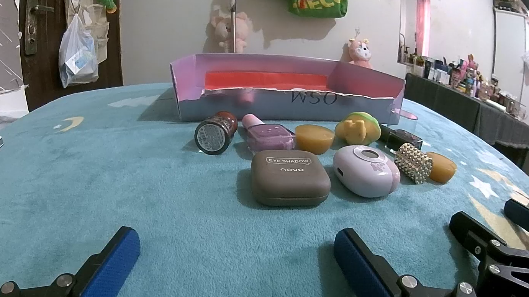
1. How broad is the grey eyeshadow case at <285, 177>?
4.8 cm
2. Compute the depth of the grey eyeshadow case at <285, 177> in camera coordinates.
13.7 cm
